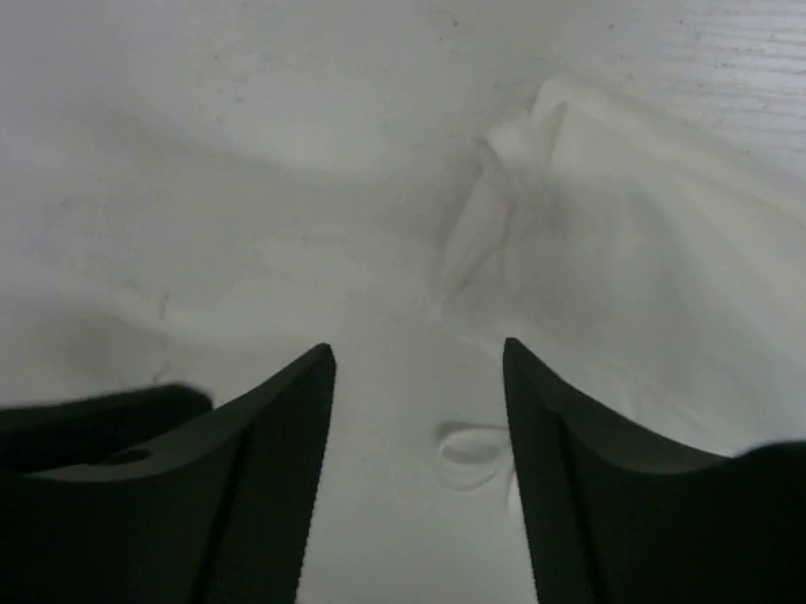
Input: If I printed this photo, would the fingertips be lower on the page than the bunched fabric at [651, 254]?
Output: yes
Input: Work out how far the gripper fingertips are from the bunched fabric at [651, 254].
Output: 102 mm
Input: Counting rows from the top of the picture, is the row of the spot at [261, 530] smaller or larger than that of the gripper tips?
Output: larger
